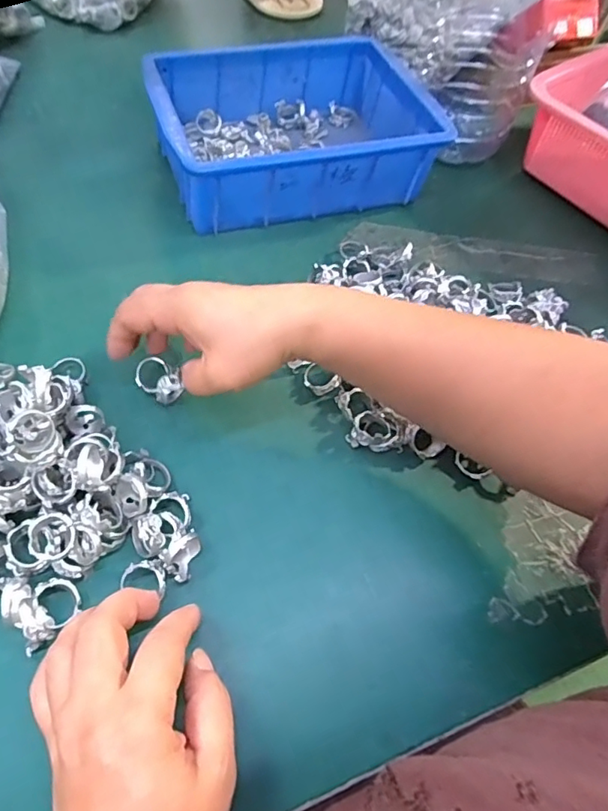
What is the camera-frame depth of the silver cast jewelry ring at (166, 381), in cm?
35.1
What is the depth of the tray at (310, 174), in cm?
48.6
